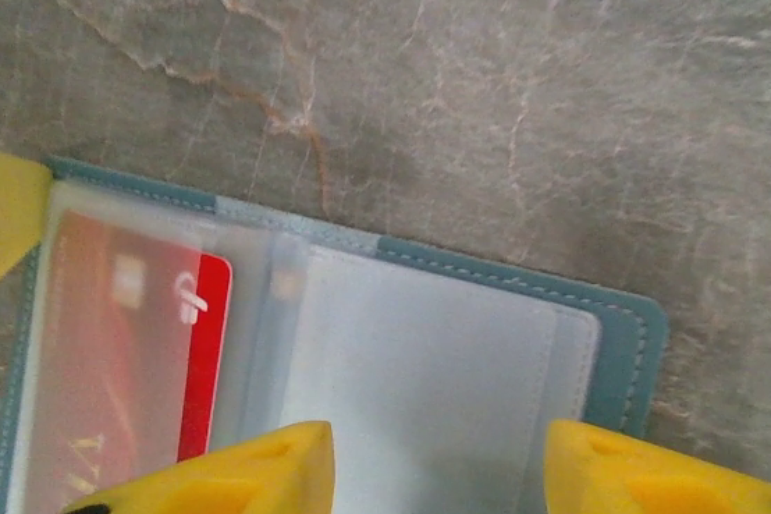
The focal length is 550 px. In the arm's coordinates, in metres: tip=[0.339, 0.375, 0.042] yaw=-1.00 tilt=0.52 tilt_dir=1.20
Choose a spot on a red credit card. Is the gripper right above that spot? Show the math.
Red credit card: at (203, 357)
Where the gripper would land: (471, 405)
Gap right in the image ≈ -0.068 m
Gap up in the image ≈ 0.005 m
Image right, in the arm's axes = (cos(yaw), sin(yaw)) = (cos(-1.00), sin(-1.00)) = (0.540, -0.841)
Image up, in the arm's axes = (-sin(yaw), cos(yaw)) = (0.841, 0.540)
Move = gap right * image right + gap up * image up = -0.068 * (0.540, -0.841) + 0.005 * (0.841, 0.540) = (-0.033, 0.060) m
Goal = tip + move = (0.339, 0.375) + (-0.033, 0.060) = (0.306, 0.435) m
Distance to move = sqrt((-0.033)^2 + 0.060^2) = 0.068 m
Lined up (within 0.02 m)? 0.068 >= 0.02, so no
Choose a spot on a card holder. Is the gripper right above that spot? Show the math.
Card holder: at (620, 329)
Where the gripper would land: (471, 405)
Gap right in the image ≈ 0.029 m
Gap up in the image ≈ 0.018 m
Image right, in the arm's axes = (cos(yaw), sin(yaw)) = (cos(-1.00), sin(-1.00)) = (0.540, -0.841)
Image up, in the arm's axes = (-sin(yaw), cos(yaw)) = (0.841, 0.540)
Move = gap right * image right + gap up * image up = 0.029 * (0.540, -0.841) + 0.018 * (0.841, 0.540) = (0.031, -0.015) m
Goal = tip + move = (0.339, 0.375) + (0.031, -0.015) = (0.370, 0.360) m
Distance to move = sqrt(0.031^2 + (-0.015)^2) = 0.034 m
Lined up (within 0.02 m)? 0.034 >= 0.02, so no
